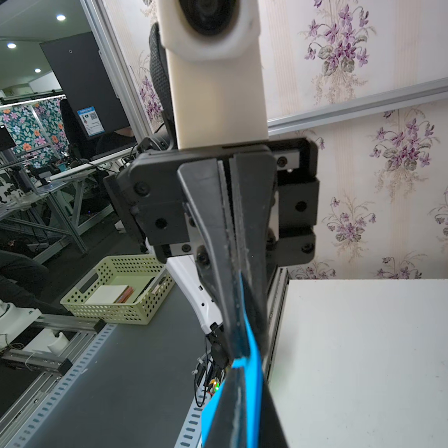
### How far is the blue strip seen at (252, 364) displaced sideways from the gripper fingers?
3 mm to the right

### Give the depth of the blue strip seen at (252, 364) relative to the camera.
Around 74 mm

